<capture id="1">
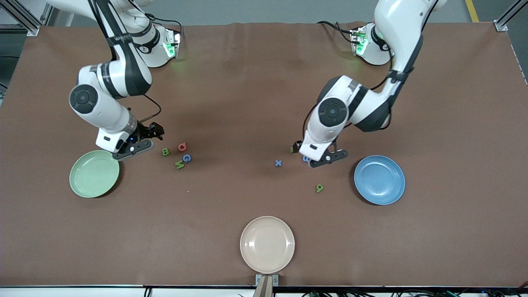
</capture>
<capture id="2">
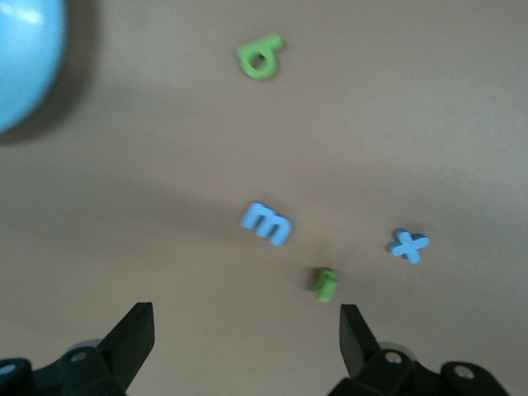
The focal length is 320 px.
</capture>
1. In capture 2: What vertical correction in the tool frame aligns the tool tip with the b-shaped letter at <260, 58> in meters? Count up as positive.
+0.162
